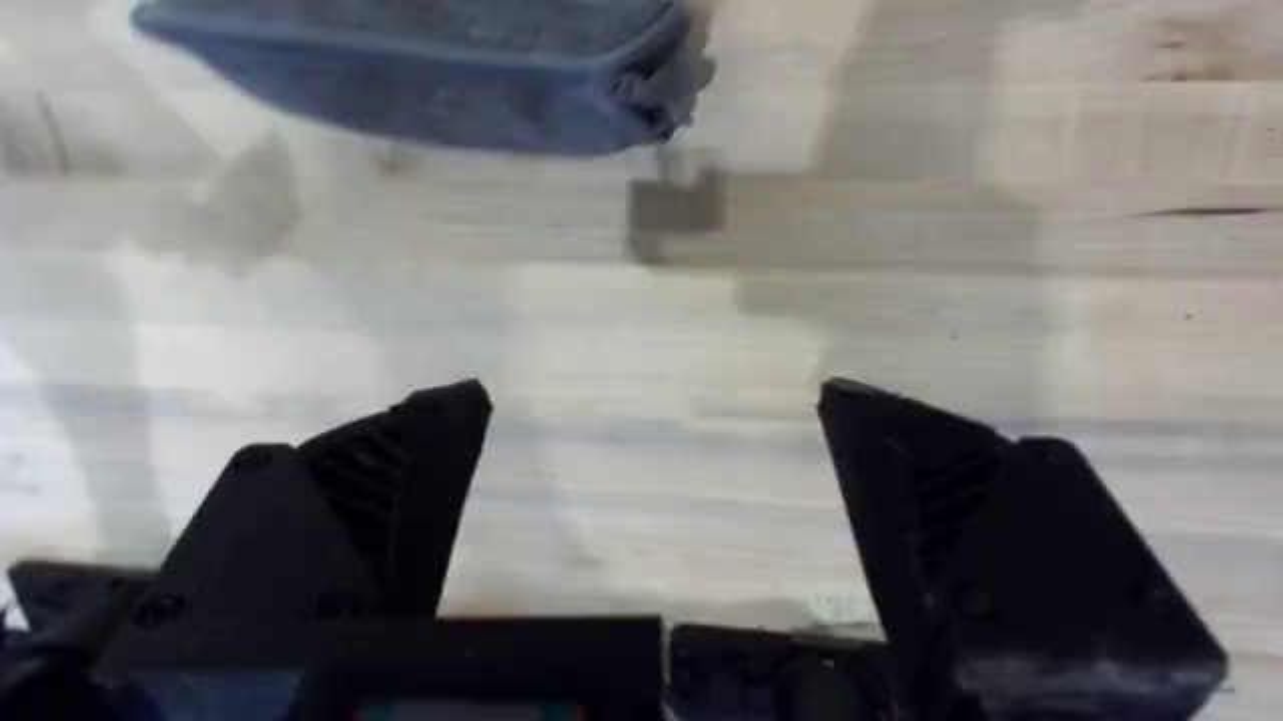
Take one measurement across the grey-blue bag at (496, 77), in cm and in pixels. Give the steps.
Actual size ~ 20.5 cm
Opposite edges: (227, 77), (690, 77)
Size in the image = 690 - 227 = 463 px
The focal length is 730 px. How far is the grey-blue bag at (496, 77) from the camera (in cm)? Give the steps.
Depth = focal length * actual size / size in the image = 730 * 20.5 / 463 = 32.3 cm
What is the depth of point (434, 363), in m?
0.436
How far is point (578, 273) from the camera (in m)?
0.402
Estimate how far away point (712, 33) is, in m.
0.345
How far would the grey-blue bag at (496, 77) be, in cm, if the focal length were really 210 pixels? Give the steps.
Depth = focal length * actual size / size in the image = 210 * 20.5 / 463 = 9.3 cm
